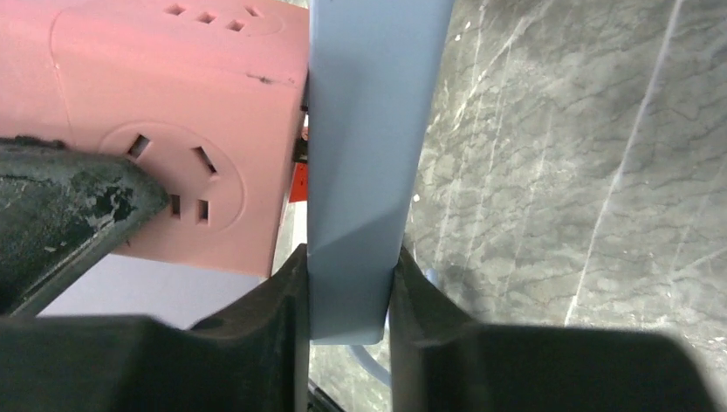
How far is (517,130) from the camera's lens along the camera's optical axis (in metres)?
0.221

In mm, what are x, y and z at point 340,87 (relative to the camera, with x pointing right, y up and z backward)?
(-5, 24, -77)

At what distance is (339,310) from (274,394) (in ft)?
0.175

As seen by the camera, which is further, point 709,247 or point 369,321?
point 709,247

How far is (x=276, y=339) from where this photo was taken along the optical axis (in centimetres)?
7.1

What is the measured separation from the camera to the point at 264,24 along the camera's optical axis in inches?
3.32

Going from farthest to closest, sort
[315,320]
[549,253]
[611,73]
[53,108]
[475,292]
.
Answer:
[475,292], [549,253], [611,73], [315,320], [53,108]

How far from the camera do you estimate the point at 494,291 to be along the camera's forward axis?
247 millimetres

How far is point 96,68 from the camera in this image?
0.067 m

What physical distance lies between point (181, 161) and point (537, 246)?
7.84 inches

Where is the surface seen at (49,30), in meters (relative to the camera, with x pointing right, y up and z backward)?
(-0.053, 0.030, -0.064)

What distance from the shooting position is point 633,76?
0.546 feet

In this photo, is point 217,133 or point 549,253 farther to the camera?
point 549,253

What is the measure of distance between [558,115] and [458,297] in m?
0.143

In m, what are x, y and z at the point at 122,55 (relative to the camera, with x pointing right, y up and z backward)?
(-0.042, 0.026, -0.066)

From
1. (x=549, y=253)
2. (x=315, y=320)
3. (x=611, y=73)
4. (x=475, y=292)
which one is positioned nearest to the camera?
(x=315, y=320)

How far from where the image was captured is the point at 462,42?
24.9cm

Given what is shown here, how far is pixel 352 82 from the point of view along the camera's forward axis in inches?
3.02

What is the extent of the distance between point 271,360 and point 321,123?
1.90 inches

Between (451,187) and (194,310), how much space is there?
2.031ft

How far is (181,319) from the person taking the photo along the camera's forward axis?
0.702 m

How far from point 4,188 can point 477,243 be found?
0.236m

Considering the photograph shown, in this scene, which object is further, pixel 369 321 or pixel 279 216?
pixel 369 321
